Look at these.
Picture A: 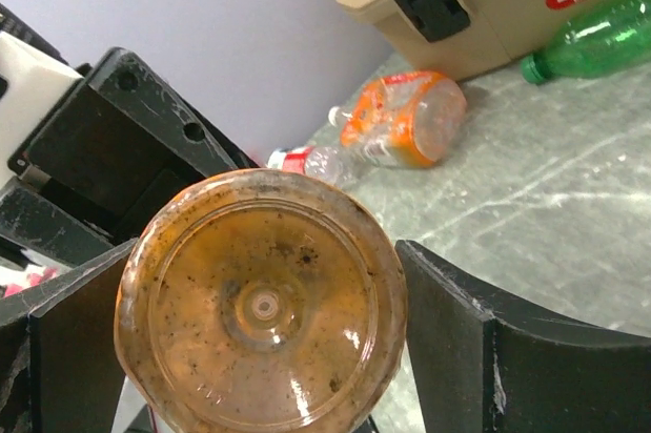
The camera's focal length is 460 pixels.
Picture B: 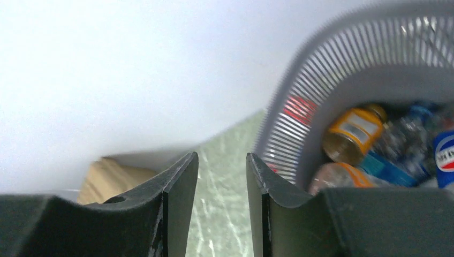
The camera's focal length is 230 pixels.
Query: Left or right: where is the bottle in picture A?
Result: Right
